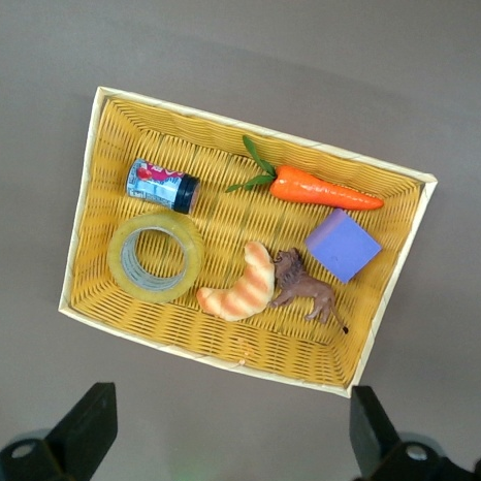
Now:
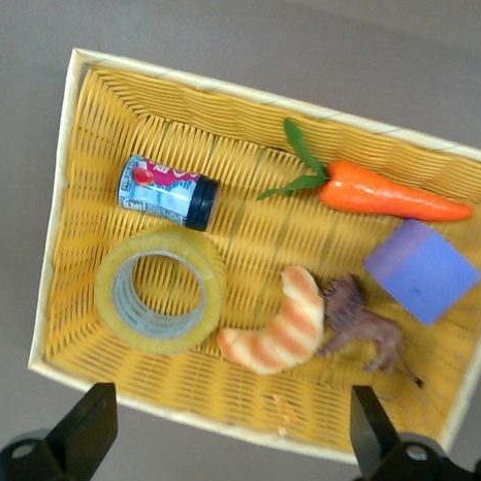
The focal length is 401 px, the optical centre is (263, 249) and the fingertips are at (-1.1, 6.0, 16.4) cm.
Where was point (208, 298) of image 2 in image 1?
[189, 262]
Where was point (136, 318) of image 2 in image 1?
[137, 276]
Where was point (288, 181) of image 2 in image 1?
[249, 178]
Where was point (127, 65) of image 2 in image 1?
[134, 98]
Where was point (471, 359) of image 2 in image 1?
[377, 309]
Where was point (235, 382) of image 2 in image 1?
[210, 327]
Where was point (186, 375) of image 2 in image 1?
[173, 321]
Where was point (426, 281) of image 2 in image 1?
[343, 251]
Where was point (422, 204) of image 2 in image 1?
[344, 197]
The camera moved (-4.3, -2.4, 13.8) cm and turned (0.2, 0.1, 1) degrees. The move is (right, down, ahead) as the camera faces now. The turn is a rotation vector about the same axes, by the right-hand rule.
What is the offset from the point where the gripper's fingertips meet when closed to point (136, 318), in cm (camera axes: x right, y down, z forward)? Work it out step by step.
In image 1: (137, 276)
Lens distortion: small
Without the rotation = (137, 276) rotated by (-0.2, -0.1, -1) degrees = (137, 280)
Parallax in y = 280 - 318 = -38 px
Pixels from centre = 280 - 249 = 31 px
Depth = (focal length * move down - pixels from centre * move ahead) / parallax = (401 * (-2.4) - 31 * 13.8) / (-38) = (-962.4 - 427.8) / (-38) = -1390.2 / (-38) = 36.6 cm
Right of the camera = (x - centre x) * depth / focal length = (136 - 263) * 36.6 / 401 = -11.6 cm
Down from the camera = (y - centre y) * depth / focal length = (318 - 249) * 36.6 / 401 = 6.3 cm
Offset = (right, down, depth) - fingertips = (-11.6, 6.3, 36.6) - (-1.1, 6.0, 16.4) = (-10.5, 0.3, 20.2) cm
Would closing now pinch that exact spot? no
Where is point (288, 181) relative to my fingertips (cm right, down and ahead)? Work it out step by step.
In image 1: (249, 178)
Lens distortion: small
Without the rotation = (249, 178) rotated by (-0.2, -0.1, -1) degrees = (247, 180)
Parallax in x = 247 - 288 = -41 px
Pixels from centre = 247 - 263 = -16 px
Depth = (focal length * move right - pixels from centre * move ahead) / parallax = (401 * (-4.3) - (-16) * 13.8) / (-41) = (-1724.3 - (-220.8)) / (-41) = -1503.5 / (-41) = 36.7 cm
Right of the camera = (x - centre x) * depth / focal length = (288 - 263) * 36.7 / 401 = 2.3 cm
Down from the camera = (y - centre y) * depth / focal length = (181 - 249) * 36.7 / 401 = -6.2 cm
Offset = (right, down, depth) - fingertips = (2.3, -6.2, 36.7) - (-1.1, 6.0, 16.4) = (3.4, -12.2, 20.3) cm
Would closing now pinch that exact spot? no
